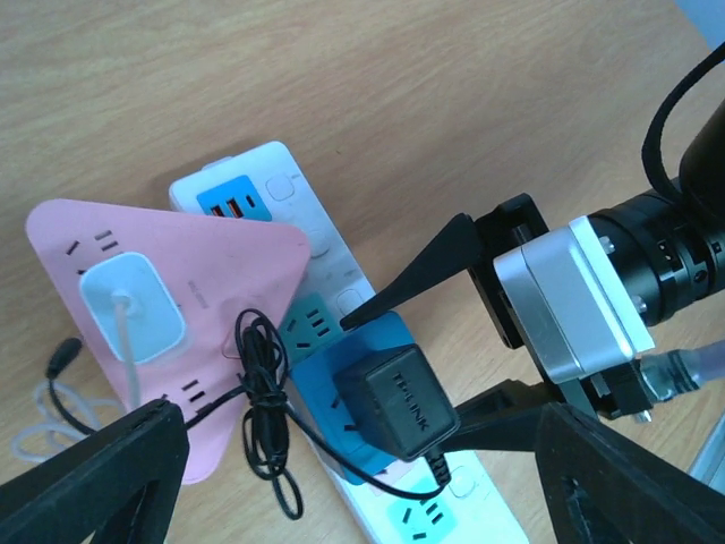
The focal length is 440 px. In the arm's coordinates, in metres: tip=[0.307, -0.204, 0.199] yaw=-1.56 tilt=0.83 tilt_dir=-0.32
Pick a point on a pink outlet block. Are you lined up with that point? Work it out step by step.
Pink outlet block: pixel (220, 265)
Spot straight below the gripper: (280, 418)
Offset right in the image ≈ -0.032 m
Offset up in the image ≈ 0.072 m
Image right, in the arm's axes = (cos(yaw), sin(yaw)) = (cos(-1.56), sin(-1.56)) = (0.011, -1.000)
Image up, in the arm's axes = (-sin(yaw), cos(yaw)) = (1.000, 0.011)
Move = offset right × image right + offset up × image up = -0.032 × (0.011, -1.000) + 0.072 × (1.000, 0.011) = (0.072, 0.033) m
New position = tip + move = (0.307, -0.204) + (0.072, 0.033) = (0.379, -0.171) m
Length of the move = √(0.072² + 0.033²) = 0.079 m
Lined up (within 0.02 m)? 0.079 ≥ 0.02, so no
